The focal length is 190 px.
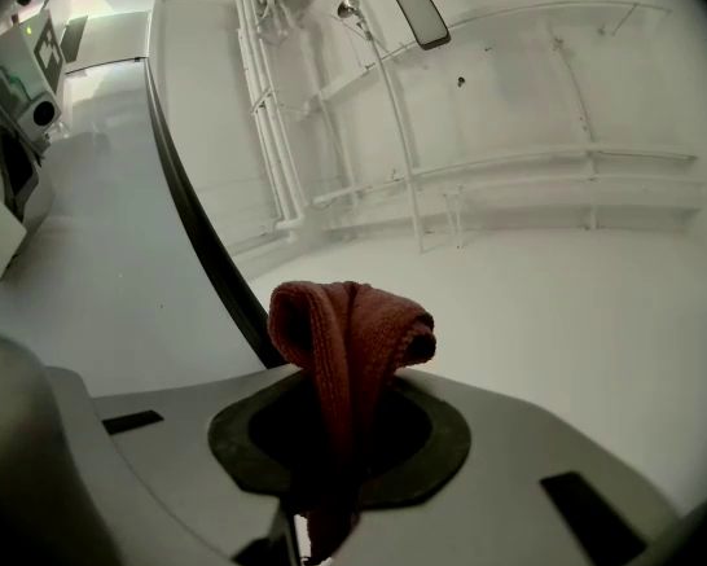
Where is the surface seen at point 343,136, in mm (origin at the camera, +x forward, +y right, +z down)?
(1808, -92, -1599)

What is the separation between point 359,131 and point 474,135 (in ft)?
3.680

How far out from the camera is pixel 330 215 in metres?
2.245

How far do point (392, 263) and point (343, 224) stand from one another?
957 mm

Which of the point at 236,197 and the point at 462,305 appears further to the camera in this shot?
the point at 236,197

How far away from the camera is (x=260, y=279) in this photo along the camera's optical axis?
5.978ft

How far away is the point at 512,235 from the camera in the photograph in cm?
141.3

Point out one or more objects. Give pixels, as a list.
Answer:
- cloth (348, 332)

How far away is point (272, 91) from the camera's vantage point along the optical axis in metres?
1.059

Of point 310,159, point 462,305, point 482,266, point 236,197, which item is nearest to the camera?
point 462,305

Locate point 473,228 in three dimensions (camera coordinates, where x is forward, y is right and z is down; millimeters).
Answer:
(1605, 1102, -478)

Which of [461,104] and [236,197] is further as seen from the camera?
[236,197]

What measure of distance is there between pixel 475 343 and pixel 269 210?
6.970 ft

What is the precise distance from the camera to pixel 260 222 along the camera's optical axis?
1885 millimetres

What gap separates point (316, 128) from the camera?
1.897m

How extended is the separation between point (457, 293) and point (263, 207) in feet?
6.392

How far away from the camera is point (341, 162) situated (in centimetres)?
201.4

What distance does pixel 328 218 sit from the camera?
229.0 cm
